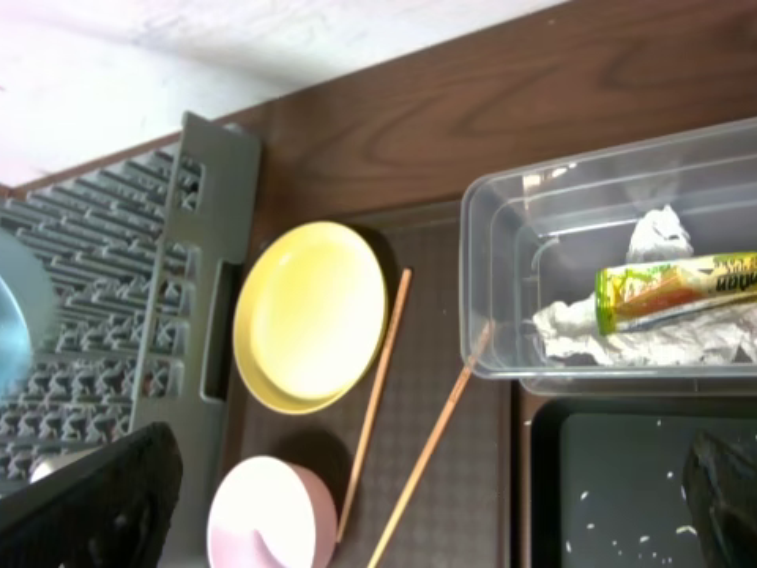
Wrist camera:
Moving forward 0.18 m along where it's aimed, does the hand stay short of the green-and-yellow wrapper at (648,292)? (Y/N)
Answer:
Y.
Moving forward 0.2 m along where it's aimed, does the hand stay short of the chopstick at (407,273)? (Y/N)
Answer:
Y.
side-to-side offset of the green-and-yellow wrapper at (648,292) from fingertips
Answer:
Lining my fingers up with the green-and-yellow wrapper at (648,292) takes a sideways move of 14.5 cm right.
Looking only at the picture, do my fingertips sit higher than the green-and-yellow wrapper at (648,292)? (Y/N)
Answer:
N.
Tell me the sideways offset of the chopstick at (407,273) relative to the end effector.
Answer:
Relative to the jaws, the side-to-side position of the chopstick at (407,273) is 1.9 cm left.
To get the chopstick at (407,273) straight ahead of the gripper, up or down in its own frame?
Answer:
In the end effector's frame, pointing straight at the chopstick at (407,273) requires the gripper to move down.
